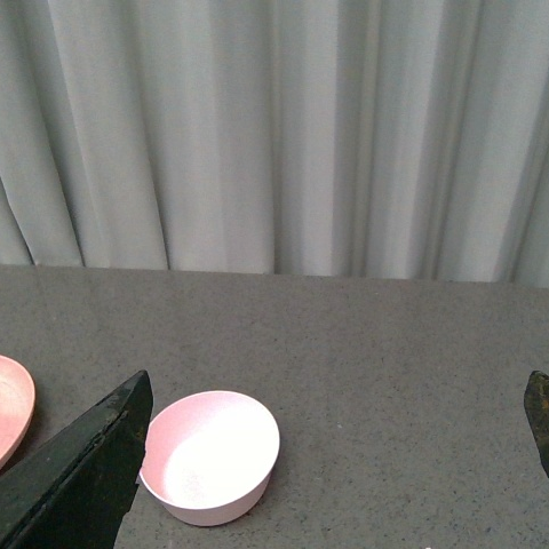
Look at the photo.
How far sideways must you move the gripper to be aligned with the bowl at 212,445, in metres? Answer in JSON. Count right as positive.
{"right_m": -0.087}
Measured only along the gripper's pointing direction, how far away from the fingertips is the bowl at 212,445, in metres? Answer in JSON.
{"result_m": 0.226}
